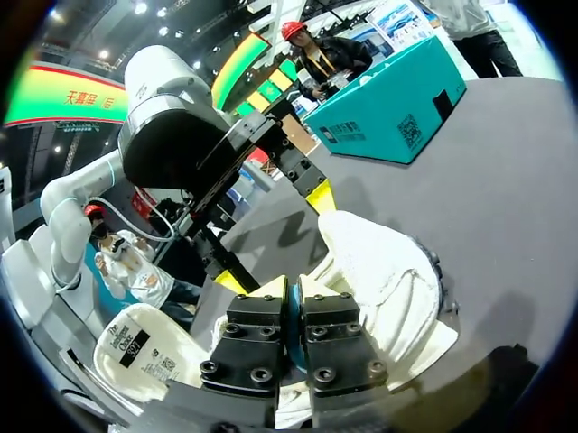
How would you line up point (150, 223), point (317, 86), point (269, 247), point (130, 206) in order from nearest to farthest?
1. point (269, 247)
2. point (317, 86)
3. point (150, 223)
4. point (130, 206)

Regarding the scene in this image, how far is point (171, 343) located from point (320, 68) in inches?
60.50

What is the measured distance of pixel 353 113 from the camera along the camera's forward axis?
279 mm

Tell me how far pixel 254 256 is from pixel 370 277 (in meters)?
0.399

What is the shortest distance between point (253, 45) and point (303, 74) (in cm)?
553.3

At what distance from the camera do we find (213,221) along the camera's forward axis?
236.5 centimetres

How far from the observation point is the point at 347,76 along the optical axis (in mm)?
1093

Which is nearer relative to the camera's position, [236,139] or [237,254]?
[236,139]

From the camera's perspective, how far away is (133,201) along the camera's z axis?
3.824m

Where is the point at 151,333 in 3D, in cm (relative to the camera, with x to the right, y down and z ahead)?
(-9.3, 8.3, 7.9)

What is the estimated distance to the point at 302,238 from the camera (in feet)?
1.128

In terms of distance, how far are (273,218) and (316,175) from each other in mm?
438

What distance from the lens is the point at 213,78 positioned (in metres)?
4.695

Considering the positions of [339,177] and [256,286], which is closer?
[256,286]

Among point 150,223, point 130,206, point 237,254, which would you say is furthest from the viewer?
point 130,206

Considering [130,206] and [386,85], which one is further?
[130,206]

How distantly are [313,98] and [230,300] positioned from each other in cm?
144.5

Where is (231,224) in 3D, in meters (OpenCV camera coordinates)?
(-0.883, 0.238, 2.653)

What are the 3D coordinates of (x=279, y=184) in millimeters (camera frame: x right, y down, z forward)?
(-59, -101, 830)

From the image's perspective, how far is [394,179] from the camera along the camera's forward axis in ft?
0.868

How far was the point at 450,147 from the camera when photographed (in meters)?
0.199

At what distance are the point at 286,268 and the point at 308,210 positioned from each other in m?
0.151

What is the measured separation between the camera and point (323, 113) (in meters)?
0.381
